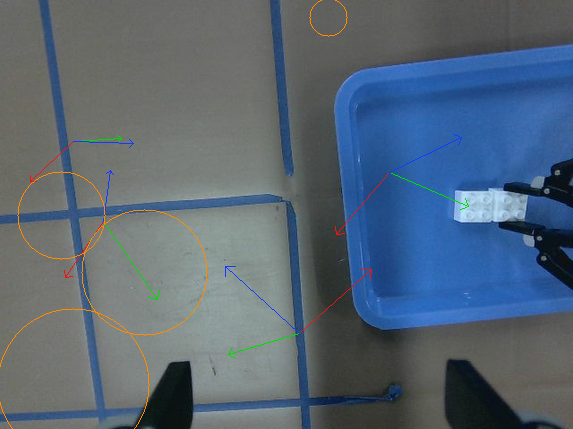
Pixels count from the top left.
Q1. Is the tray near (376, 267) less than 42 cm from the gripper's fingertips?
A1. Yes

